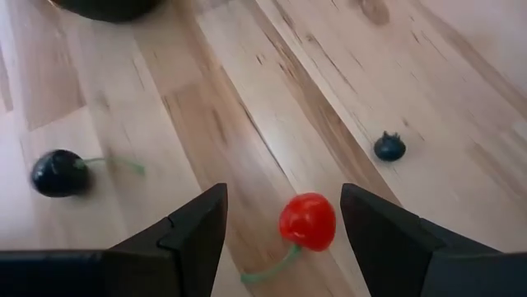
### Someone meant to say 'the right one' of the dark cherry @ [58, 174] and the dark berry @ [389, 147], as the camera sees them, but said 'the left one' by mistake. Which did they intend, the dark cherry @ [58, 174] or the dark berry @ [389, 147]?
the dark berry

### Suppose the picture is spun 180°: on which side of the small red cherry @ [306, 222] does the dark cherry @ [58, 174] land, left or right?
right

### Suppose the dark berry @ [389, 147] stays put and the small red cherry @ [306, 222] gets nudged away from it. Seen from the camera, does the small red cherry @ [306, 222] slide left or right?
left

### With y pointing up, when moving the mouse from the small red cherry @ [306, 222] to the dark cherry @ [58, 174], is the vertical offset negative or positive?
positive

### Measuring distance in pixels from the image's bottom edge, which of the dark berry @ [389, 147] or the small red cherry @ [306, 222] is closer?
the small red cherry

